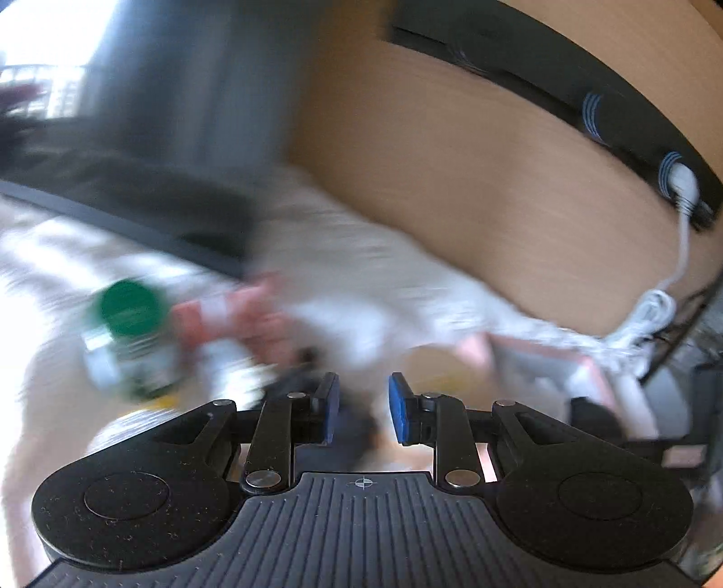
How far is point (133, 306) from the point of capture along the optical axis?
7.99 inches

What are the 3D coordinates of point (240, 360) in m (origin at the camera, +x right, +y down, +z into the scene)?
(-0.082, 0.042, 0.212)

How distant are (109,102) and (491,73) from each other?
0.333 m

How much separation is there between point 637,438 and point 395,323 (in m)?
0.380

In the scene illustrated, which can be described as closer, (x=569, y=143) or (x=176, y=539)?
(x=176, y=539)

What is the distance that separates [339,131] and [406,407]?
11.18 inches

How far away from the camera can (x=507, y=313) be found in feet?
1.202

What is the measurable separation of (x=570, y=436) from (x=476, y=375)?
0.165m

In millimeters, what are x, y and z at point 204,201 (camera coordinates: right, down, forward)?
(-115, -69, 217)

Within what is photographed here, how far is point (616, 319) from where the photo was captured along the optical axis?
0.383m

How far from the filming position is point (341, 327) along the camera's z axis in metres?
0.317

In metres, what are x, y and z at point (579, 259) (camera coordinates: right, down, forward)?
(0.262, -0.046, 0.347)

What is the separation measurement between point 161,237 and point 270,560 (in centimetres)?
26.3

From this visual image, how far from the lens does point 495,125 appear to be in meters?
0.282

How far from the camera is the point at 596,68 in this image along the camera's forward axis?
0.210 meters

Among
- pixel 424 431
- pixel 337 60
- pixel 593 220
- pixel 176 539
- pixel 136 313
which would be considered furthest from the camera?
pixel 593 220

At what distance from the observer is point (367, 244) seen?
12.79 inches

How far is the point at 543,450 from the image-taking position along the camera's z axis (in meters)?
0.063

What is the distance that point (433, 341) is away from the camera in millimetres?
351

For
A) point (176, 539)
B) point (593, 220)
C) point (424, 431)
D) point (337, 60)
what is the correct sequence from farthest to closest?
point (593, 220) → point (337, 60) → point (424, 431) → point (176, 539)

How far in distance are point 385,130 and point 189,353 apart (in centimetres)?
27.0

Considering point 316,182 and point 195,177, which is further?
point 316,182

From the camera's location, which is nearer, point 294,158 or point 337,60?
point 337,60
